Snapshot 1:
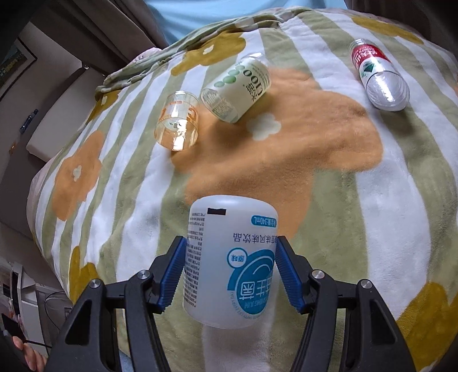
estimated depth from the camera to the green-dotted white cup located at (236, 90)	17.7 centimetres
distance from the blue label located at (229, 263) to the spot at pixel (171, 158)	19.1 centimetres
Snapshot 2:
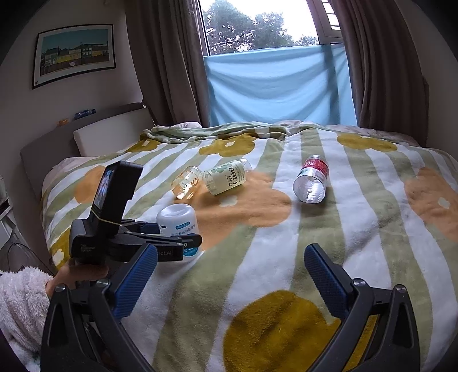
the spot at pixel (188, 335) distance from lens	14.8 centimetres
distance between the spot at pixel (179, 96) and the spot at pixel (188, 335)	126.0 centimetres
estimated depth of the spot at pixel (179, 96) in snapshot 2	104.2 centimetres
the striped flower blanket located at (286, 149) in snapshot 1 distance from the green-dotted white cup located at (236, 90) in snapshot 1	9.0 centimetres
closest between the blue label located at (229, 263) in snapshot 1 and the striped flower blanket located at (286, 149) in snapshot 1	the blue label
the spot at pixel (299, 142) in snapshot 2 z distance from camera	58.3 centimetres
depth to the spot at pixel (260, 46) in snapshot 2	89.8 centimetres
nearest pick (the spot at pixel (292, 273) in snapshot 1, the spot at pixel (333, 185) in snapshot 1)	the spot at pixel (292, 273) in snapshot 1
